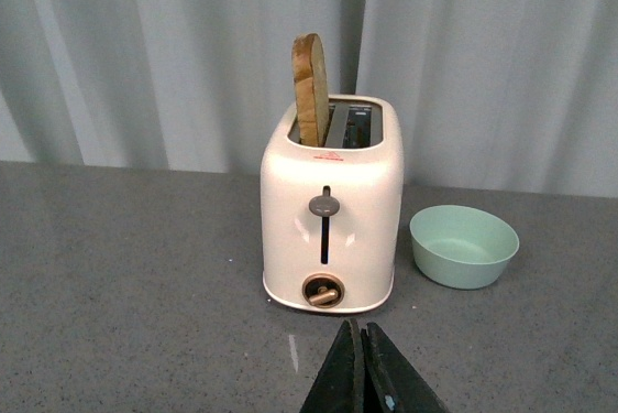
Operator: Exceeds 3 inches in width: the mint-green bowl? Write 1 for yes and 0 for no.
Robot: 1
Operator: How far into the scene is the mint-green bowl, counting from the camera? Roughly is fine. Tell me briefly.
Robot: 21 inches or so.
Operator: Where along the depth axis is the cream two-slot toaster, counting from the camera? Roughly is fine. Tell me briefly.
Robot: 13 inches or so.
